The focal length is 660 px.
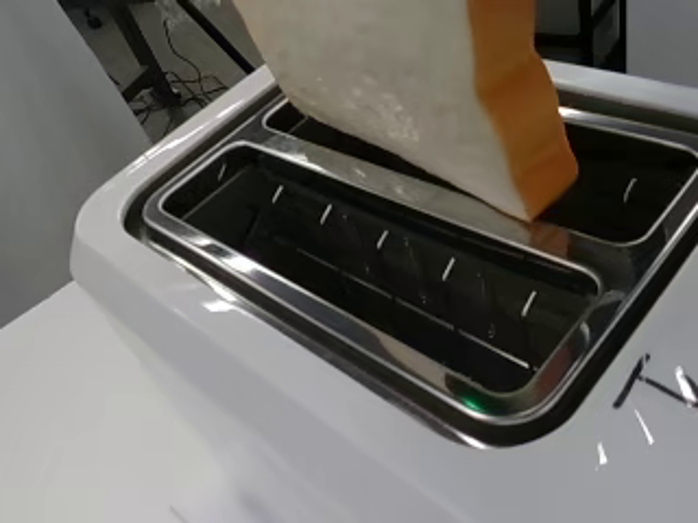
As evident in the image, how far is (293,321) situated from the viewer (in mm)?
163

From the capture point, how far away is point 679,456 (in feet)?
0.382

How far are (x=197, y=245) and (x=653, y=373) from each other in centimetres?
12.6

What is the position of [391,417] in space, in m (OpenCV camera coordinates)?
(0.008, 0.032, 0.137)

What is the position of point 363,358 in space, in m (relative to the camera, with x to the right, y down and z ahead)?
(0.002, 0.022, 0.149)

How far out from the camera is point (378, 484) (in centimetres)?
13.5

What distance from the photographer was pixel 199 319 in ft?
0.565

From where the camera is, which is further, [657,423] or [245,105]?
[245,105]

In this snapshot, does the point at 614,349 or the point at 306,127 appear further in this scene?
the point at 306,127

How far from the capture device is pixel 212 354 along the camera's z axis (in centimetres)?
17.0

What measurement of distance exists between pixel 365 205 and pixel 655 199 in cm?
7.9

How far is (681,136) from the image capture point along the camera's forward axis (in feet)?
0.563

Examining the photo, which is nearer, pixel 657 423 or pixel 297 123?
pixel 657 423

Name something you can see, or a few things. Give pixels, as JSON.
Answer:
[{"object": "slice", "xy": [413, 88]}]

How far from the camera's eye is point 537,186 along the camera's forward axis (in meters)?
0.161

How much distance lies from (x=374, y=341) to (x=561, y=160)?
2.50 inches

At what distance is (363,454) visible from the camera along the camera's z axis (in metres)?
0.135

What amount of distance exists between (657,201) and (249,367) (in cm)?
11.5
